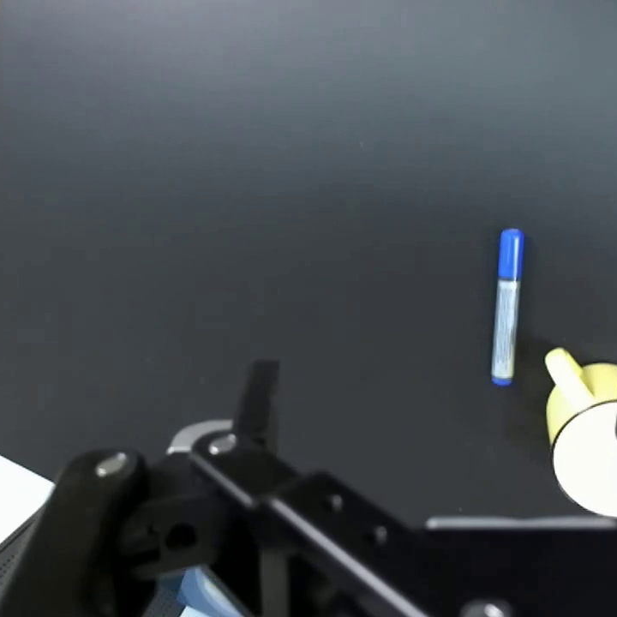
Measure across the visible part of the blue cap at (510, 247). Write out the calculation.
Physical size ≈ 3.9 cm
Opposite edges: (508, 279), (512, 229)
Apparent size = √((512 - 508)² + (279 - 229)²) = 50 px
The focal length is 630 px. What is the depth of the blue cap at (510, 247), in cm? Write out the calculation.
Depth = focal length · physical size / apparent size = 630 · 3.9 / 50 = 49.1 cm
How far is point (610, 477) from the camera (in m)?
0.44
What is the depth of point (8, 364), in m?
0.65
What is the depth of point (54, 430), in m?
0.66
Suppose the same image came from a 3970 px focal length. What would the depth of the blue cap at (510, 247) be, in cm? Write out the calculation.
Depth = focal length · physical size / apparent size = 3970 · 3.9 / 50 = 309.7 cm
